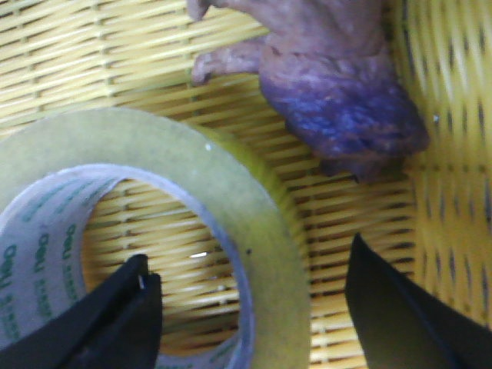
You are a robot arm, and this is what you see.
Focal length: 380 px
Q: To get to the yellow tape roll seen at (67, 161), does the yellow basket seen at (74, 55) need to travel up or down in the frame?
1. up
2. down
A: 2. down
Q: Is the gripper to the left or right of the yellow basket seen at (74, 55) in the image?
1. left
2. right
A: 2. right
Q: Moving the gripper left: does that take it away from the yellow tape roll seen at (67, 161)?
1. No
2. Yes
A: 1. No
